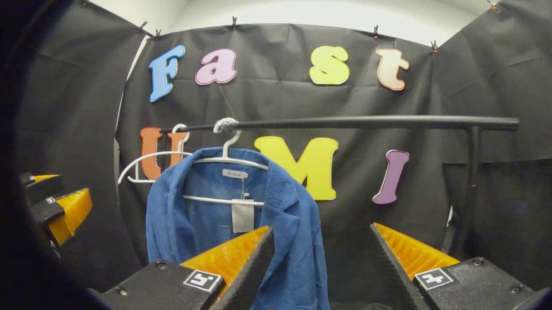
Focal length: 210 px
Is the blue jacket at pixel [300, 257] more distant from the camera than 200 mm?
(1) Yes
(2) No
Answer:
1
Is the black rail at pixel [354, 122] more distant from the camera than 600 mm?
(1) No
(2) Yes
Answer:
1
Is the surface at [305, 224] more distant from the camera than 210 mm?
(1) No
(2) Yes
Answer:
2
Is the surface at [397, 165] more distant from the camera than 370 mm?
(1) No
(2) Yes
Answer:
2
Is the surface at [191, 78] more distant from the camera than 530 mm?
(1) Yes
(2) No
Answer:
1
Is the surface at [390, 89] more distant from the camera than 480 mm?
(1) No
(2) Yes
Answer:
2
